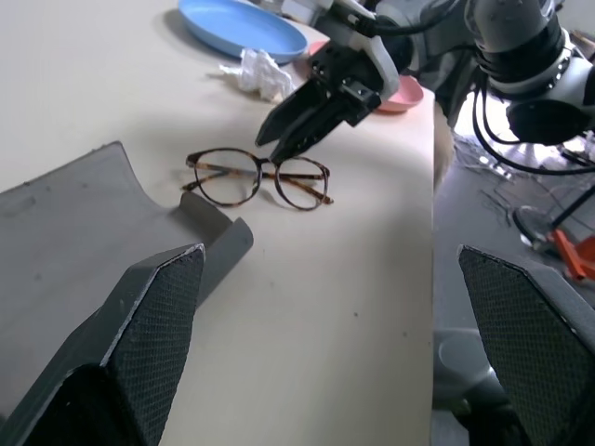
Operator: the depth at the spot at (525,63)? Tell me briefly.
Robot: Looks like 29.3cm.
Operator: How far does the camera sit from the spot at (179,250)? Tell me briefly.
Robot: Estimated at 9.4cm.
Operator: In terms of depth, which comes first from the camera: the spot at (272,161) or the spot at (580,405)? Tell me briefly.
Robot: Looks like the spot at (580,405).
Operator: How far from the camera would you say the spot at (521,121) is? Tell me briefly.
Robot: Maybe 33.7cm.
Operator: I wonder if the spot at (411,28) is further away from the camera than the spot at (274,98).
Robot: No
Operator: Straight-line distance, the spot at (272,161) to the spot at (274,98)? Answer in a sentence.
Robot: It's about 14.3cm.
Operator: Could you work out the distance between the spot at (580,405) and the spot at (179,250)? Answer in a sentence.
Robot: That's roughly 8.8cm.
